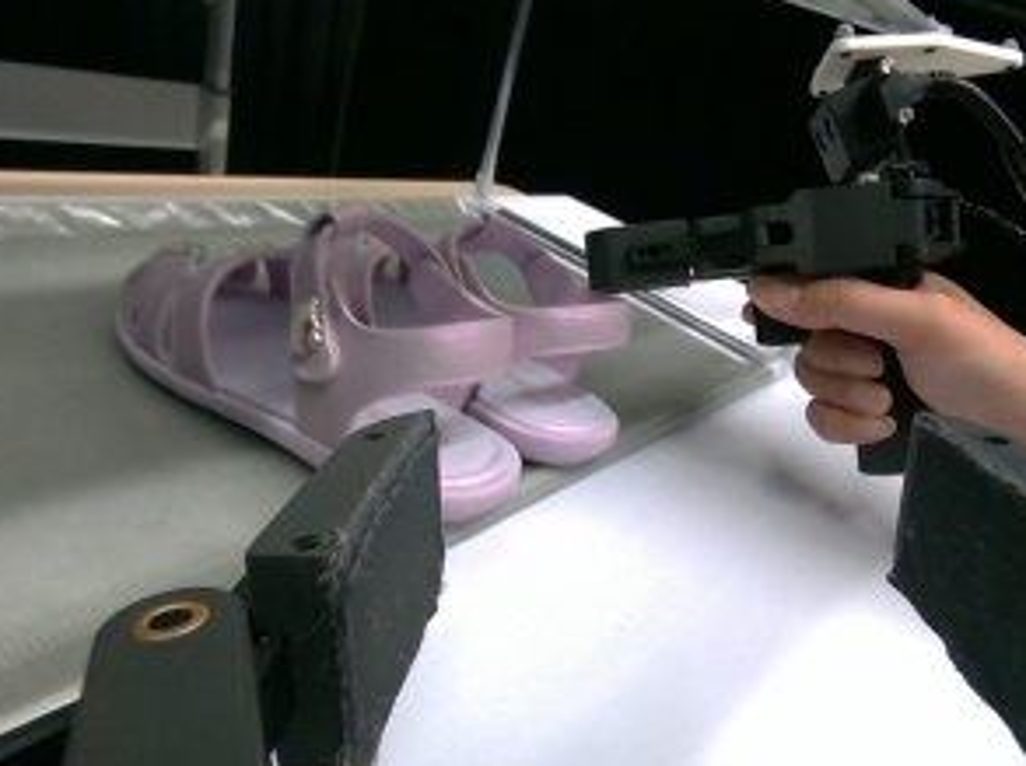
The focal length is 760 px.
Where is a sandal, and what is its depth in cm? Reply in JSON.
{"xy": [309, 337], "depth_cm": 21.6}
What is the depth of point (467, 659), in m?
0.203
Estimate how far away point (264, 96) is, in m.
1.907
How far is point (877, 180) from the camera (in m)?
0.285
